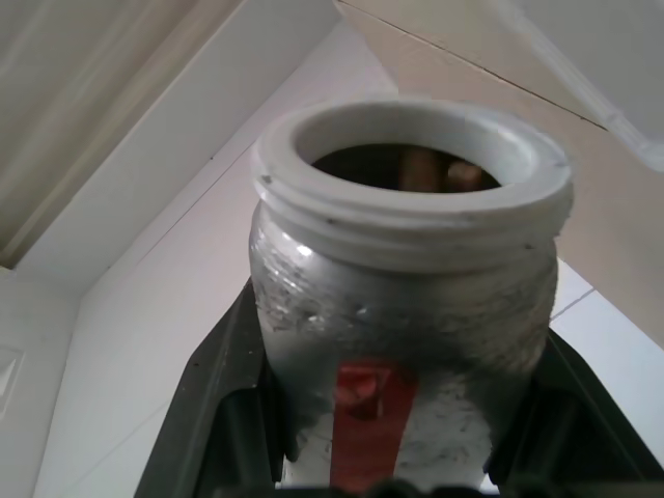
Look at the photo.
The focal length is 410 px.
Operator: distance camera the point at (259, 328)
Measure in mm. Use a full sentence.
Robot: In camera coordinates, the point at (259, 328) has a depth of 69 mm.
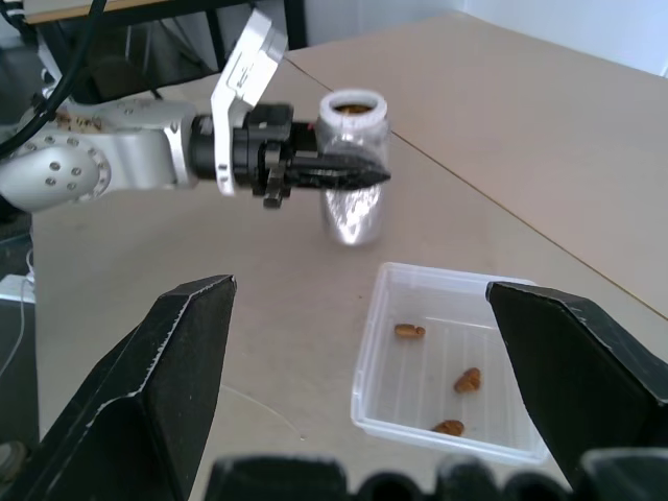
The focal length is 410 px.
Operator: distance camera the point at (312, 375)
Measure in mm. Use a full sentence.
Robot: In camera coordinates, the point at (312, 375) has a depth of 271 mm.
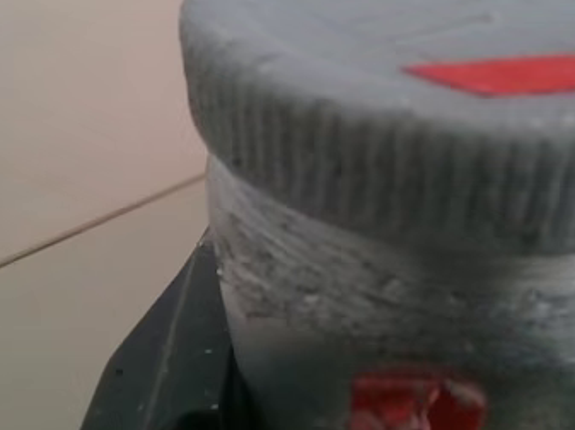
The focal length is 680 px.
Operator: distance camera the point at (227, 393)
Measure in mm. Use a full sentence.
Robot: In camera coordinates, the point at (227, 393) has a depth of 63 mm.
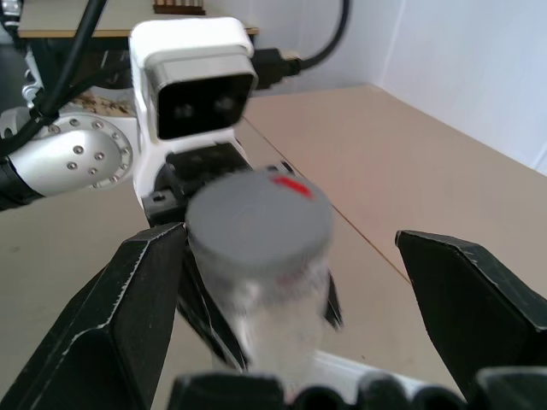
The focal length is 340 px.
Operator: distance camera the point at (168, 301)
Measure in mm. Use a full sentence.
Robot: In camera coordinates, the point at (168, 301) has a depth of 84 mm.
